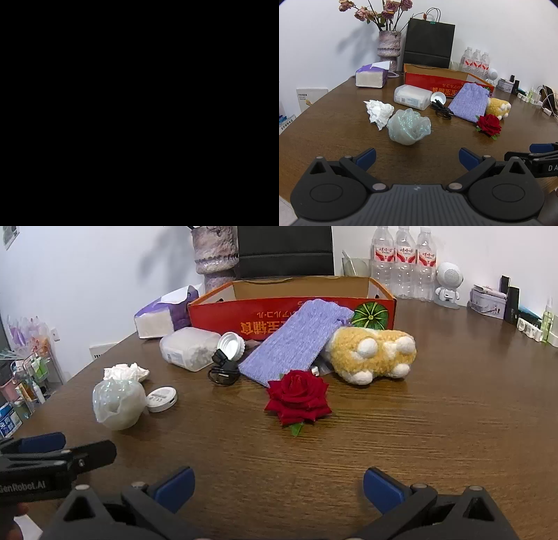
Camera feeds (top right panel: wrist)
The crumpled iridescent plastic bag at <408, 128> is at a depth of 182 millimetres.
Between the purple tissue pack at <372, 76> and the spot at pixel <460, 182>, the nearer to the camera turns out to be the spot at pixel <460, 182>.
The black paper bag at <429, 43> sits 619 millimetres from the camera.
